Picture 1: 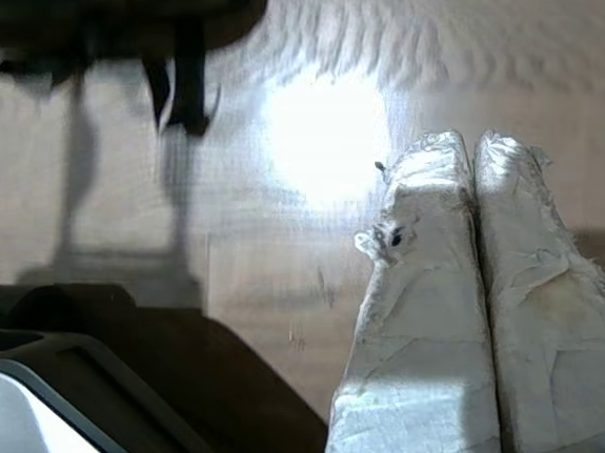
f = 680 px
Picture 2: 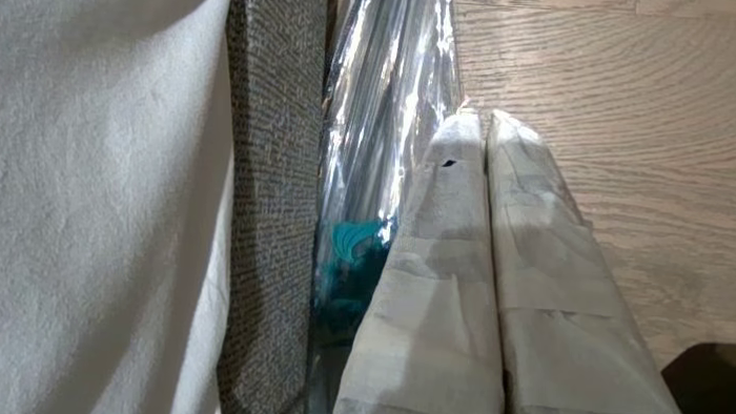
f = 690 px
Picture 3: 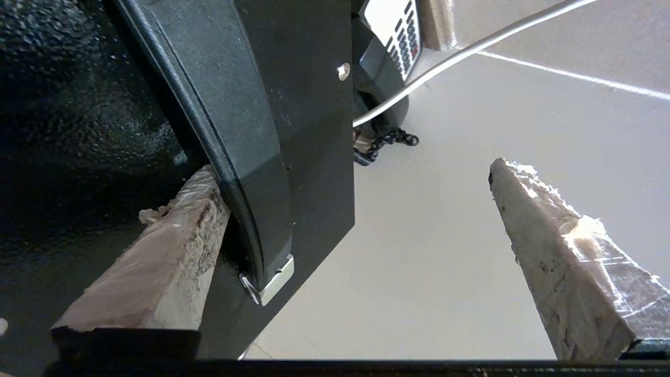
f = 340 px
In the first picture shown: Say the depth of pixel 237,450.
Looking through the camera, pixel 237,450 is about 24.8 inches away.
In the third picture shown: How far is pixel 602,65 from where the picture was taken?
The scene depth at pixel 602,65 is 15.2 inches.
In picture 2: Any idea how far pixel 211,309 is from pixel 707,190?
In the real scene, pixel 211,309 and pixel 707,190 are separated by 19.0 inches, point to point.
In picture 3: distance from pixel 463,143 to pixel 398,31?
From pixel 463,143 to pixel 398,31 it is 7.1 inches.
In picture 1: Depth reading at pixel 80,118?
Pixel 80,118 lies at roughly 25.0 inches from the camera.
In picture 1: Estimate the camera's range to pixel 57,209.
Measured from the camera, pixel 57,209 is 25.4 inches away.
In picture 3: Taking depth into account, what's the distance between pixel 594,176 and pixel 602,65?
The real-world distance between pixel 594,176 and pixel 602,65 is approximately 5.1 inches.
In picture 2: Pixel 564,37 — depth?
By my estimate, pixel 564,37 is 23.2 inches from the camera.
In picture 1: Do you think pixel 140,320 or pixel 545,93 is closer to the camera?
Of pixel 140,320 and pixel 545,93, the shallower in depth is pixel 545,93.
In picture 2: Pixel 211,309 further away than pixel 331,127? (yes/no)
no
